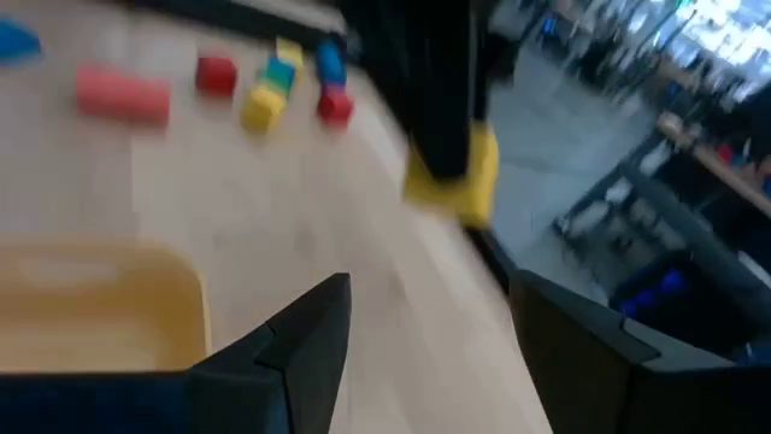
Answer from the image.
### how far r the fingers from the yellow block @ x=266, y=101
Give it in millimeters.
308 mm

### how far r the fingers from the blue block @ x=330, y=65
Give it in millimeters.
442 mm

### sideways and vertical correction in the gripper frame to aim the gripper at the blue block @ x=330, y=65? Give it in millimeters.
84 mm left, then 63 mm up

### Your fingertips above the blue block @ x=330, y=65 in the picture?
no

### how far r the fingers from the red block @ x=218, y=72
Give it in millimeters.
341 mm

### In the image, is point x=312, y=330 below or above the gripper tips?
below

